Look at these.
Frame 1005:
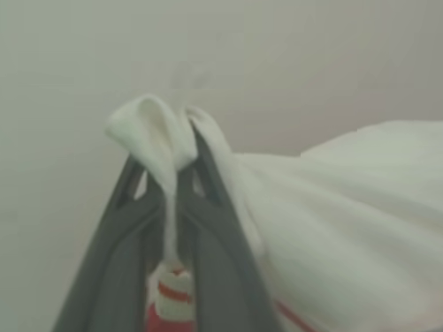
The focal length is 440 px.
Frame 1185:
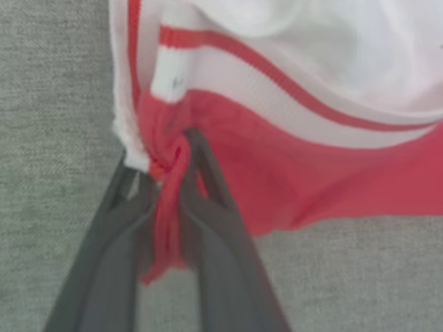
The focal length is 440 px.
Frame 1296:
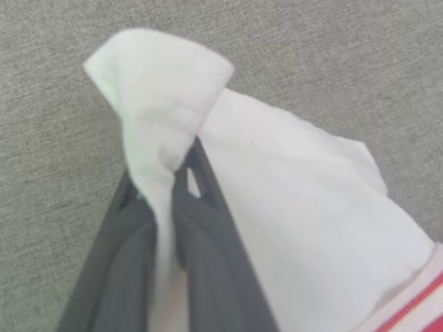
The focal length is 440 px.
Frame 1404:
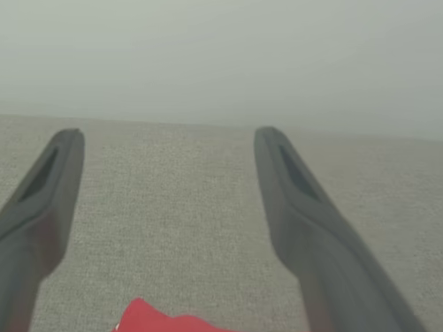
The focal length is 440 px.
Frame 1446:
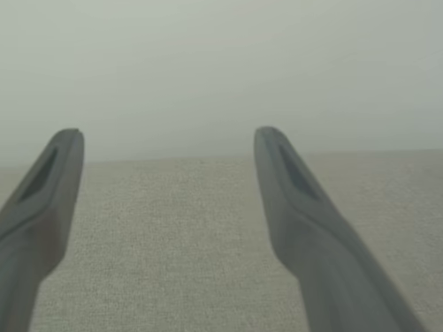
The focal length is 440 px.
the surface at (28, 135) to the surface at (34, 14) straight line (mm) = 197
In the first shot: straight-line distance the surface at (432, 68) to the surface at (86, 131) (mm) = 216
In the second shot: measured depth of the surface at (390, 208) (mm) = 161
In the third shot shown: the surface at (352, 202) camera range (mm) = 160
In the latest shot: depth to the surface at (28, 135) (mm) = 666
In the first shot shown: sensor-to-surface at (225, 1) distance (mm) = 236
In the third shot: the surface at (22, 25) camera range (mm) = 164
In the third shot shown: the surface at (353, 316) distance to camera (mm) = 158
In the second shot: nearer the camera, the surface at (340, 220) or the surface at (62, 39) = surface at (62, 39)
